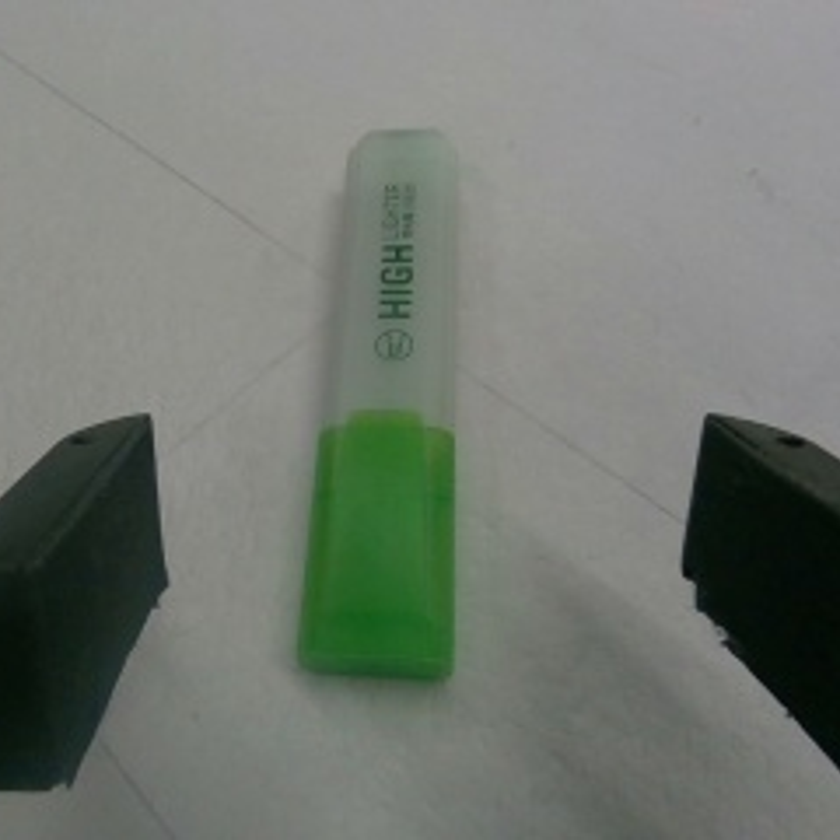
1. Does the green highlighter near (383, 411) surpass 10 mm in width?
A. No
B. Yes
B
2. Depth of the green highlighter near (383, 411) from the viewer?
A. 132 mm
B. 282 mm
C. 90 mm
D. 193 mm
A
